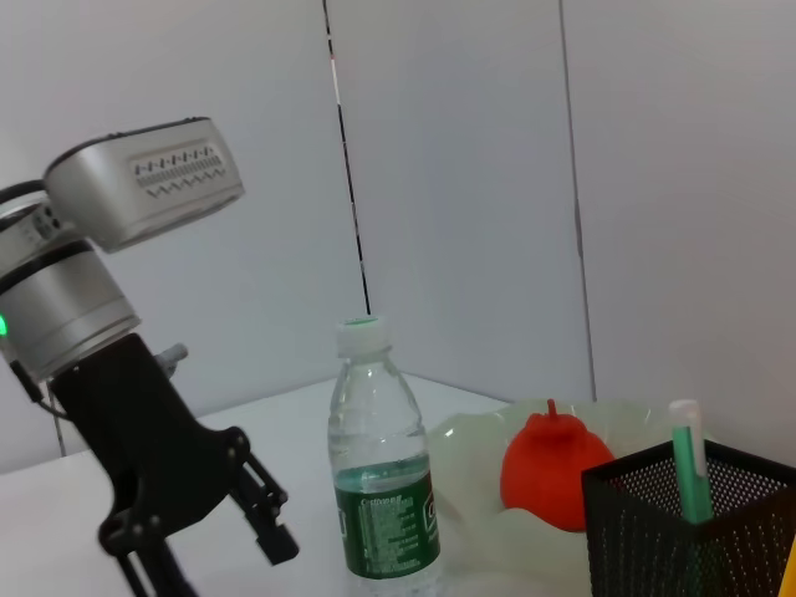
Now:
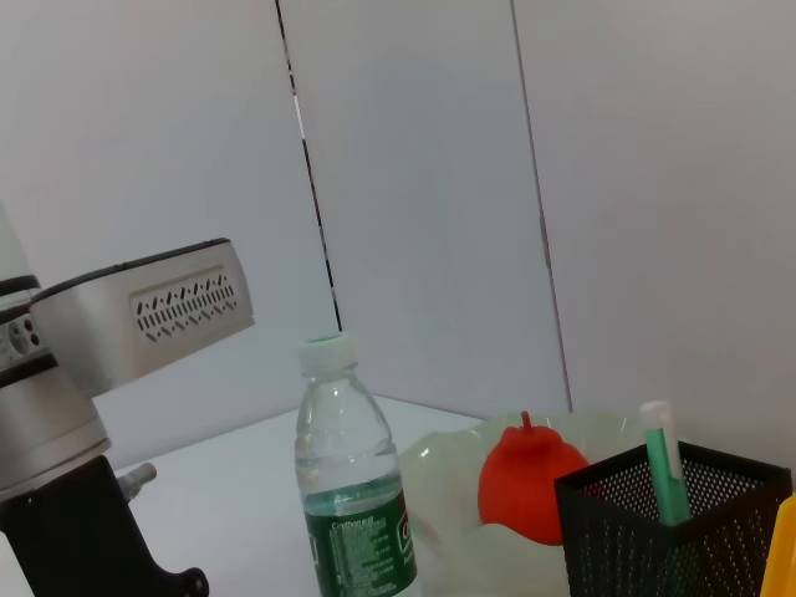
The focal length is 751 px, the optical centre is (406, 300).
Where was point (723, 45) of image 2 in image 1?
[770, 44]
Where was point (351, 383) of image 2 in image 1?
[385, 366]
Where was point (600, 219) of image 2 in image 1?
[635, 211]
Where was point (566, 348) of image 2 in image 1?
[594, 337]
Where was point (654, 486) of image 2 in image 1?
[678, 482]
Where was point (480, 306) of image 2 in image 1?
[510, 291]
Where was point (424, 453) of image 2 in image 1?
[449, 433]
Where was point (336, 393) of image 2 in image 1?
[370, 374]
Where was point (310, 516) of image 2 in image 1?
[340, 491]
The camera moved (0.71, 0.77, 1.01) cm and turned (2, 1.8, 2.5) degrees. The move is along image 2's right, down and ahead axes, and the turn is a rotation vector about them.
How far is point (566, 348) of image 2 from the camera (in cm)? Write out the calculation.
Match in image 1: (594, 337)
Lens distortion: small
With the camera's turn undone = (594, 337) rotated by (-2, -1.8, -2.5) degrees = (571, 355)
Parallax in y = 355 − 348 = 7 px, too small to triangulate
Estimated depth ≈ 67.7 cm
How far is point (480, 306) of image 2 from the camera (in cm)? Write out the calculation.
Match in image 1: (510, 291)
Lens distortion: small
With the camera's turn undone = (510, 291) rotated by (-2, -1.8, -2.5) degrees = (486, 313)
Parallax in y = 313 − 306 = 7 px, too small to triangulate
Estimated depth ≈ 76.4 cm
